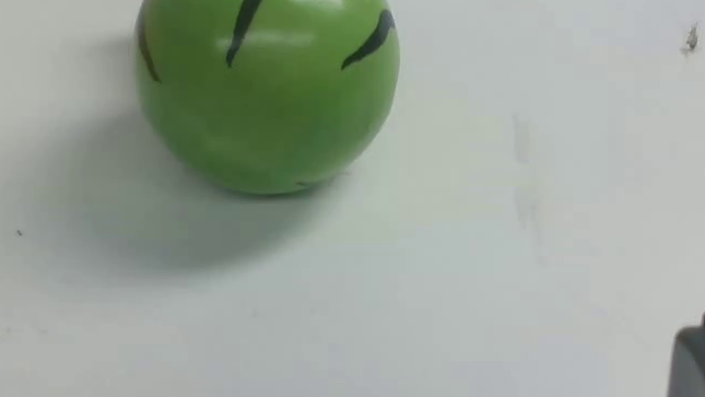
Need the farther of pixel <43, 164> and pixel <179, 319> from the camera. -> pixel <43, 164>
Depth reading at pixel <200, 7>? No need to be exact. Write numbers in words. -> twenty-five centimetres
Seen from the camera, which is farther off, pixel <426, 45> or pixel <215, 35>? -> pixel <426, 45>
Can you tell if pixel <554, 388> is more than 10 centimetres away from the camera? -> yes
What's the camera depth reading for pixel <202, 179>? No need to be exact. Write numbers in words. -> thirty centimetres
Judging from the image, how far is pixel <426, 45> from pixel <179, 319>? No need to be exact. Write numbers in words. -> fourteen centimetres
